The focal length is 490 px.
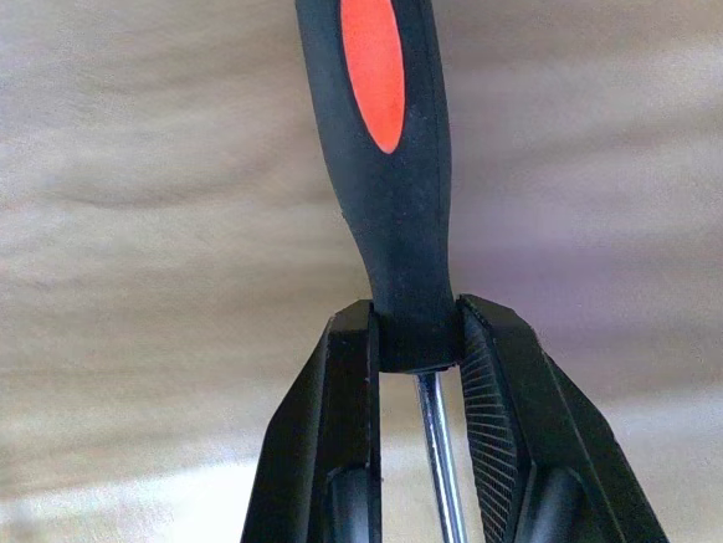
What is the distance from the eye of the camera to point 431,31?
81mm

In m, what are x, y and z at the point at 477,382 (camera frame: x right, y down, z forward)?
(0.020, 0.019, 0.082)

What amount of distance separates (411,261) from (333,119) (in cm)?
2.8

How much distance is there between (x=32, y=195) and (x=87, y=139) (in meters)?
0.02

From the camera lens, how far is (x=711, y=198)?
0.346 feet

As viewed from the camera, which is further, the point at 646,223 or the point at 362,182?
the point at 646,223

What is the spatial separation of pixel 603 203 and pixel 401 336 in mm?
56

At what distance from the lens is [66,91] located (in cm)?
10.7

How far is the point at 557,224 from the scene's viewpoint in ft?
0.35

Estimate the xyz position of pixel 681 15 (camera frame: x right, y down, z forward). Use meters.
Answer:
(0.068, -0.054, 0.100)

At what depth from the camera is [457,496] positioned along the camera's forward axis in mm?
97

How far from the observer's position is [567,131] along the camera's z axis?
104 mm

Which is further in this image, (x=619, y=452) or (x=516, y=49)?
(x=516, y=49)

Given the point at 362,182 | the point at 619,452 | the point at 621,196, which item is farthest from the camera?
the point at 621,196

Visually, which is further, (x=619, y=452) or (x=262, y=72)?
(x=262, y=72)

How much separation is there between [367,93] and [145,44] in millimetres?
56

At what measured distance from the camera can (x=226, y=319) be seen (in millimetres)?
115

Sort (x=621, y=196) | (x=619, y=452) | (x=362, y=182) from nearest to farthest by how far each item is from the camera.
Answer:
(x=619, y=452)
(x=362, y=182)
(x=621, y=196)

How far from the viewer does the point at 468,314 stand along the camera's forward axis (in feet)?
0.29

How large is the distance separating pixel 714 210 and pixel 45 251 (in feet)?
0.50

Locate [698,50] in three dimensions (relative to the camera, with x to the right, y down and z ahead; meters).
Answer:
(0.072, -0.048, 0.101)

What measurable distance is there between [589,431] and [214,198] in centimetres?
8.7

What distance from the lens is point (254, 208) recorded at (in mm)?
110
